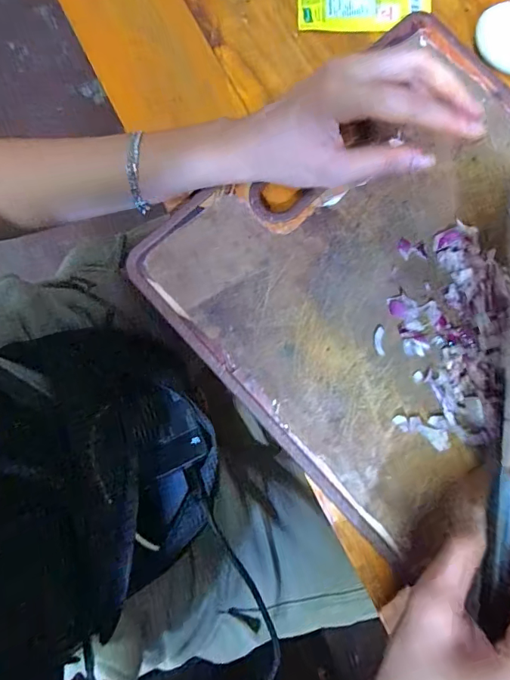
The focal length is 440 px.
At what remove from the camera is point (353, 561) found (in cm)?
31.3

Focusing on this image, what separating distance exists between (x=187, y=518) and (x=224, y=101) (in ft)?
1.16

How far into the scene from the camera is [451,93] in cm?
21.0

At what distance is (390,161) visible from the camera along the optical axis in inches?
9.05

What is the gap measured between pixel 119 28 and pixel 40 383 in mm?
299

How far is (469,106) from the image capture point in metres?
0.21

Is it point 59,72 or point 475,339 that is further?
point 59,72

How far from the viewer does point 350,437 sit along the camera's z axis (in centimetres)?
29.2

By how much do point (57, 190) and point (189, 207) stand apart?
0.09 metres

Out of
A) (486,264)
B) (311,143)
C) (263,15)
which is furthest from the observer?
(263,15)

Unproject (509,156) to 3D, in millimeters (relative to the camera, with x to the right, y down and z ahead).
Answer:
(185, -134, 287)

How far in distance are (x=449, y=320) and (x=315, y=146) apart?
14.5 cm

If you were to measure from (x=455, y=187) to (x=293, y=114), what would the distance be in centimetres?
13.5

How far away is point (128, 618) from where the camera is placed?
0.43 metres

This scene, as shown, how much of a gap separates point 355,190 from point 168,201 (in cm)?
13.4

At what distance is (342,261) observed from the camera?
0.29m

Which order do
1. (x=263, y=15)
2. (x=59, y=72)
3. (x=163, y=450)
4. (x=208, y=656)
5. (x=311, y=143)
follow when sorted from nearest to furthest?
(x=311, y=143)
(x=263, y=15)
(x=163, y=450)
(x=208, y=656)
(x=59, y=72)

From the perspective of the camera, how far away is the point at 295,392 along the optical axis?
11.57 inches

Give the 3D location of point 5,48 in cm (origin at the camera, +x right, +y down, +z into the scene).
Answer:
(-69.0, -82.0, 118.1)

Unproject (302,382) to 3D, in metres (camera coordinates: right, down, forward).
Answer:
(0.033, 0.024, 0.294)

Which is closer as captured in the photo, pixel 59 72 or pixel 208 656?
pixel 208 656

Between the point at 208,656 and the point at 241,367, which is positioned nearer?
the point at 241,367

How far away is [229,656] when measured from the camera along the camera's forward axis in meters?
0.51
